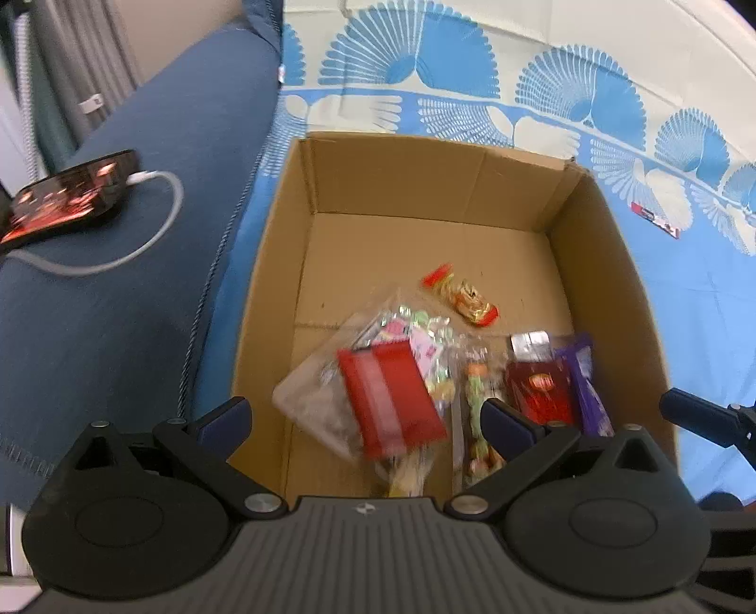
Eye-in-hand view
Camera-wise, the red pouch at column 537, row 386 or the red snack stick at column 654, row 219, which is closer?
red pouch
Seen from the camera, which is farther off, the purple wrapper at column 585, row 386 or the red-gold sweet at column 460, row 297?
red-gold sweet
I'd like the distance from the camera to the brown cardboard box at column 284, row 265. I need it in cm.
26.4
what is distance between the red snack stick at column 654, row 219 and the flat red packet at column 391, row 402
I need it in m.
0.524
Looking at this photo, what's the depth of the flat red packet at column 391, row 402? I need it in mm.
227
